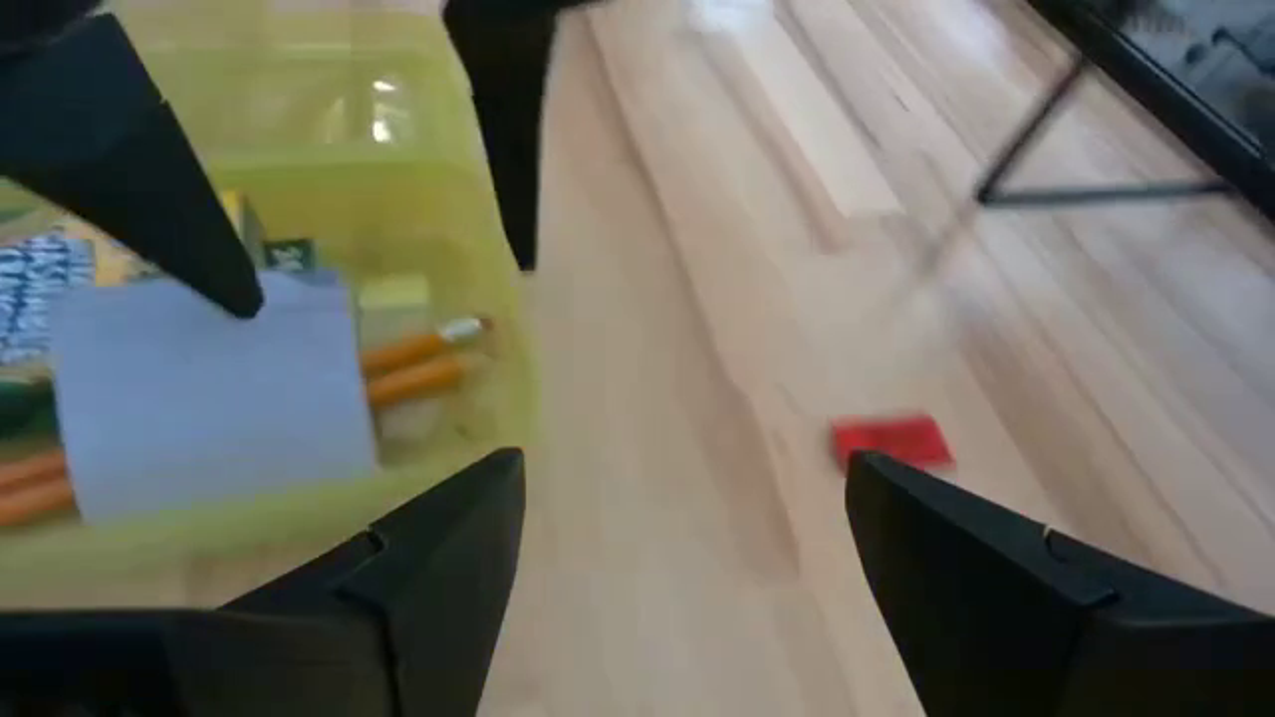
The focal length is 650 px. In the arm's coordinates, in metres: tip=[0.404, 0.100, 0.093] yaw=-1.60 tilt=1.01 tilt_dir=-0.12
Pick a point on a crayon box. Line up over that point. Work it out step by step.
Crayon box: at (40, 281)
Spot straight below the gripper: (617, 643)
Offset right in the picture ~ -0.190 m
Offset up in the picture ~ 0.094 m
Picture right, in the arm's axes = (cos(yaw), sin(yaw)) = (cos(-1.60), sin(-1.60)) = (-0.029, -1.000)
Picture up, in the arm's axes = (-sin(yaw), cos(yaw)) = (1.000, -0.029)
Move = offset right * picture right + offset up * picture up = -0.190 * (-0.029, -1.000) + 0.094 * (1.000, -0.029) = (0.100, 0.187) m
Goal = tip + move = (0.404, 0.100) + (0.100, 0.187) = (0.504, 0.287) m
Distance to move = sqrt(0.100**2 + 0.187**2) = 0.212 m
Lined up already (within 0.02 m)? 0.212 >= 0.02, so no
